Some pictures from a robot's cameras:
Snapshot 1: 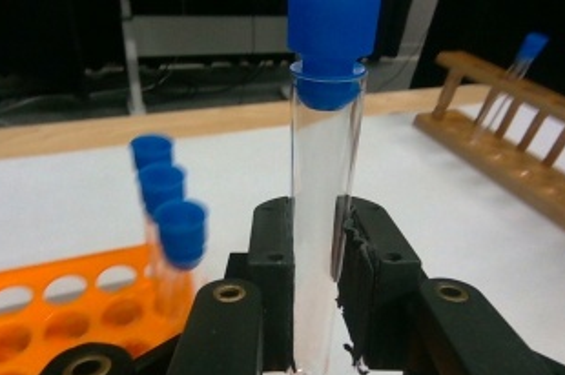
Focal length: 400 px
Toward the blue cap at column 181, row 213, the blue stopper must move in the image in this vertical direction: down.
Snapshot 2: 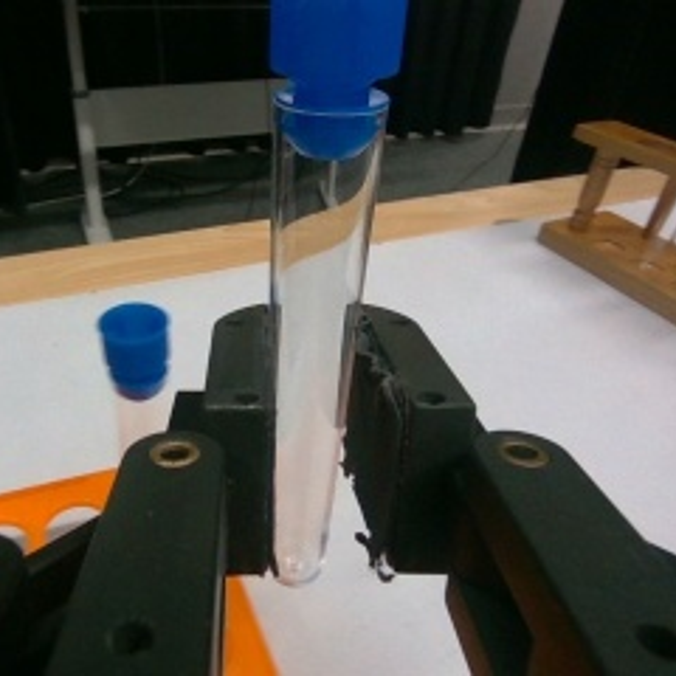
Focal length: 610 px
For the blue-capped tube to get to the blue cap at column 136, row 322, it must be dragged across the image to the left.
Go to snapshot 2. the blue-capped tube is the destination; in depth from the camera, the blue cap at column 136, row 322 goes closer
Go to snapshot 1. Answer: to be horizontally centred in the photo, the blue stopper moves right.
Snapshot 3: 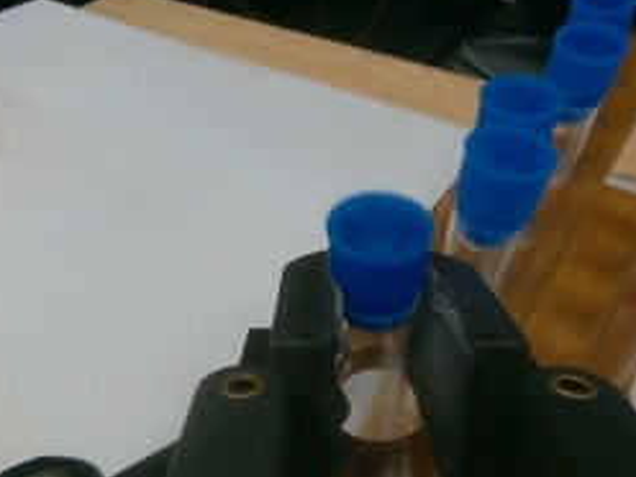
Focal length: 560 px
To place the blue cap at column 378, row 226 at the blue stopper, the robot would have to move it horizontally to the right in the image.
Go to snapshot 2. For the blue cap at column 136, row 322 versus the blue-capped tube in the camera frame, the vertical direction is down.
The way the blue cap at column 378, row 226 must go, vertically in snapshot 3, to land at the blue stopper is up.
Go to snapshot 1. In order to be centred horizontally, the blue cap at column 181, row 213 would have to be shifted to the right.
